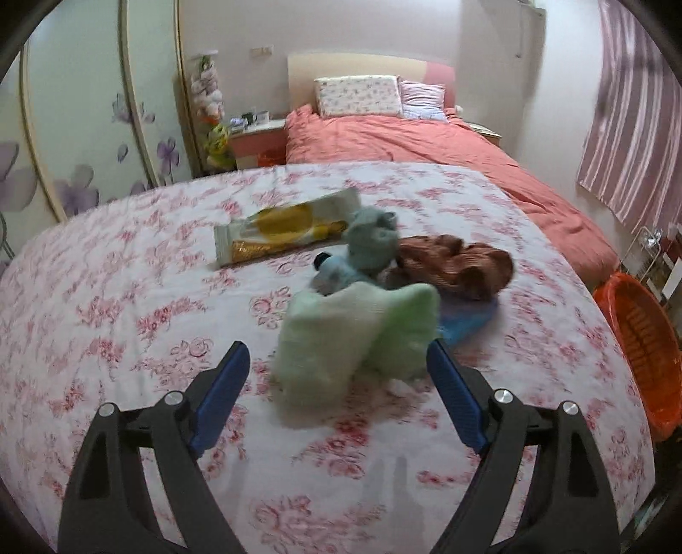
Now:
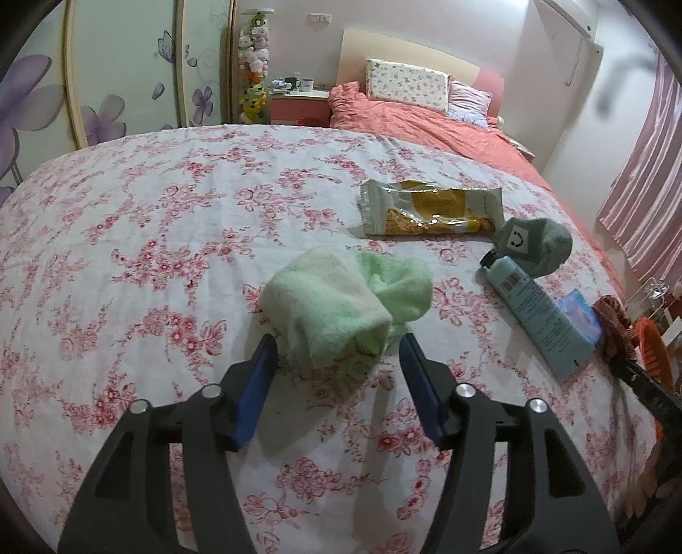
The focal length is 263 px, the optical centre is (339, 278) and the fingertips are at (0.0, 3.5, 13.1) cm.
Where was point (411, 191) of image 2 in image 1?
[258, 218]
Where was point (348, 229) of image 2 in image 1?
[207, 265]
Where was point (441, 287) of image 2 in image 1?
[269, 298]
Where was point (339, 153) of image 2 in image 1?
[229, 196]
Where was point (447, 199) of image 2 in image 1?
[292, 215]
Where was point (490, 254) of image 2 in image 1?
[319, 257]
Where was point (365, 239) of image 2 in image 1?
[217, 270]
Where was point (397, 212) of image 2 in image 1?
[241, 242]
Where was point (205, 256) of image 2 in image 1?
[122, 302]
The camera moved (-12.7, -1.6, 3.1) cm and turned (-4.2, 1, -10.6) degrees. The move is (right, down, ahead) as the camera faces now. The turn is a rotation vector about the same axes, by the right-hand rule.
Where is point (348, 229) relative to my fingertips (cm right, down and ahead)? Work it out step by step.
In image 1: (207, 265)
Lens distortion: too large to triangulate
Estimated depth ~ 18.8 cm
Right of the camera = (x - centre x) * depth / focal length = (348 - 339) * 18.8 / 263 = 0.6 cm
Down from the camera = (y - centre y) * depth / focal length = (229 - 278) * 18.8 / 263 = -3.5 cm
Offset = (right, down, depth) - fingertips = (0.6, -3.5, 18.8) - (0.0, 3.5, 13.1) = (0.6, -7.0, 5.7) cm
Between the fingers? no
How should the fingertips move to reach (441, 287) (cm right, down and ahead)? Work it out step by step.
In image 1: (269, 298)
Lens distortion: small
Corrected for the turn = (269, 298) rotated by (4.2, -1, 10.6) degrees = (263, 265)
Shift in x = 263 - 441 = -178 px
Pixels from centre = 263 - 339 = -76 px
Depth = (focal length * move right - pixels from centre * move ahead) / shift = (263 * (-12.7) - (-76) * 3.1) / (-178) = (-3340.1 - (-235.6)) / (-178) = -3104.5 / (-178) = 17.4 cm
Right of the camera ~ 7.1 cm
Down from the camera ~ 0.6 cm
Offset = (right, down, depth) - fingertips = (7.1, 0.6, 17.4) - (0.0, 3.5, 13.1) = (7.1, -2.9, 4.3) cm
Between the fingers? no
